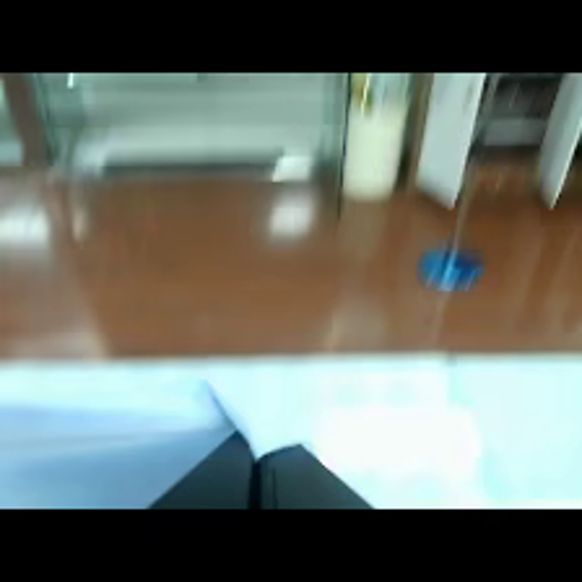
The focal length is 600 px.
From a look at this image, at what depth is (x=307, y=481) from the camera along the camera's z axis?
0.15 meters

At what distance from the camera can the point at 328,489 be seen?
14.3cm

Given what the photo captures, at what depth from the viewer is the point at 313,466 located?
6.11 inches

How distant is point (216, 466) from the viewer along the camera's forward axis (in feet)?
0.51

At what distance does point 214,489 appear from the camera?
5.48 inches
